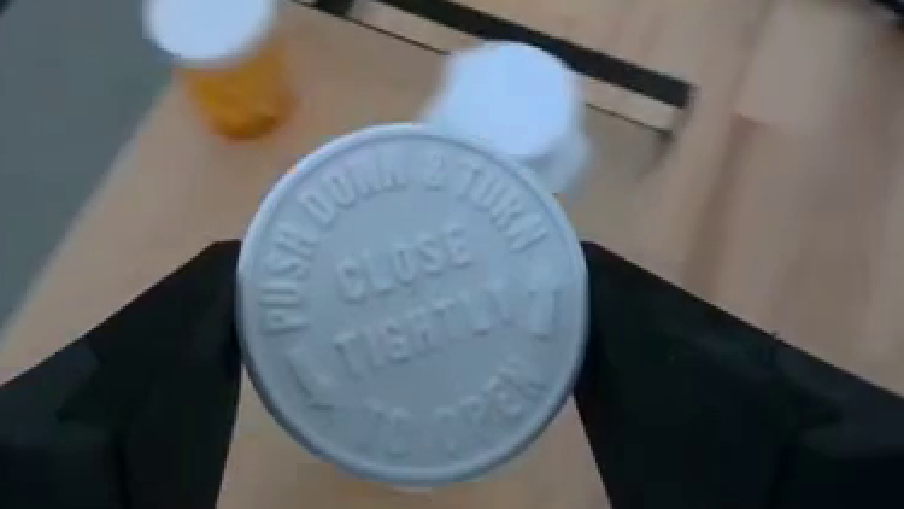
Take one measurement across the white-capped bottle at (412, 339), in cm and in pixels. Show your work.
Physical size ≈ 4.4 cm
Endpoints: (412, 124), (412, 486)
Size in the image = 486 - 124 = 362 px
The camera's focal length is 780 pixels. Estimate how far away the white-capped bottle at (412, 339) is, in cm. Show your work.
Distance from the camera = focal length · physical size / size in the image = 780 · 4.4 / 362 = 9.5 cm
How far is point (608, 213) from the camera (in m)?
0.29
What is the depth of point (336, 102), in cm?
32.5
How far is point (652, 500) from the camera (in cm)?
8.1
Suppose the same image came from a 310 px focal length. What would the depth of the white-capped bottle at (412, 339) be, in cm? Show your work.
Distance from the camera = focal length · physical size / size in the image = 310 · 4.4 / 362 = 3.8 cm
